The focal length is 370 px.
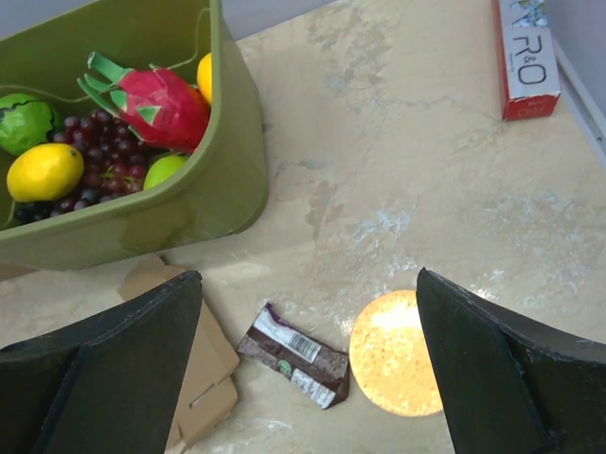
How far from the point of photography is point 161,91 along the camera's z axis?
0.421 m

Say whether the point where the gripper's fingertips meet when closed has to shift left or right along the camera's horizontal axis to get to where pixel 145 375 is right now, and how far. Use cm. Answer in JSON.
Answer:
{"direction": "left", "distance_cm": 4.3}

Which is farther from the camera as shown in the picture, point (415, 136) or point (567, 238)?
point (415, 136)

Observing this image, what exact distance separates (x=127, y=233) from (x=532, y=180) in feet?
1.395

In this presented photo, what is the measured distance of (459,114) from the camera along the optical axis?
43.0 centimetres

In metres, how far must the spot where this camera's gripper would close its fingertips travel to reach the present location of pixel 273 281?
0.283

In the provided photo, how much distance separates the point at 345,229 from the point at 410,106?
0.174 m

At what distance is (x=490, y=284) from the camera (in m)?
0.363

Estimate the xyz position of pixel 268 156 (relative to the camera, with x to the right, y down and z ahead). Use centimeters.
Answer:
(-5.5, -9.9, 48.5)

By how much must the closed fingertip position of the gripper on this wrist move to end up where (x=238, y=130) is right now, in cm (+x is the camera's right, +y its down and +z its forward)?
(-6.8, -11.6, 21.0)

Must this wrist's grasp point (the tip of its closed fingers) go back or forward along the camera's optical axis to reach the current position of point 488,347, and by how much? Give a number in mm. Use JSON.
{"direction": "back", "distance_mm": 61}

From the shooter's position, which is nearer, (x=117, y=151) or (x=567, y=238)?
(x=567, y=238)

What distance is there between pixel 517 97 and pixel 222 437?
0.465 meters

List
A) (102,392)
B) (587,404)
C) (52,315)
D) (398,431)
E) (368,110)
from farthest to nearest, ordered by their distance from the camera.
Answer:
(52,315) > (368,110) > (398,431) > (102,392) > (587,404)

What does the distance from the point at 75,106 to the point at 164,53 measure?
162 millimetres

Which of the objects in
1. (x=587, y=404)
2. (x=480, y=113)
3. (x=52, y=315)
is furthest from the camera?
(x=52, y=315)

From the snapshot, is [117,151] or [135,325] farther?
[117,151]

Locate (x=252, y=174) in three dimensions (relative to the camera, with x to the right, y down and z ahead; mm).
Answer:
(-62, -62, 399)

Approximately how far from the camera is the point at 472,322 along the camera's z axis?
9.7 centimetres

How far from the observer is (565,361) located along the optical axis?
0.062m

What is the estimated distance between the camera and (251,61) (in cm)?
55.0

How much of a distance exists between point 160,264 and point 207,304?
0.297 feet

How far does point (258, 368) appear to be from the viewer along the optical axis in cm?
39.9

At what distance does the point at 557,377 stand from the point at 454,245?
338 mm

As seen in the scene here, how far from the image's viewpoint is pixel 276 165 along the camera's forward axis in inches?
18.78

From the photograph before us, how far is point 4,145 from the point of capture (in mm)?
469

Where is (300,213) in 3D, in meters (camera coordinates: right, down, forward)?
(-0.012, -0.023, 0.445)
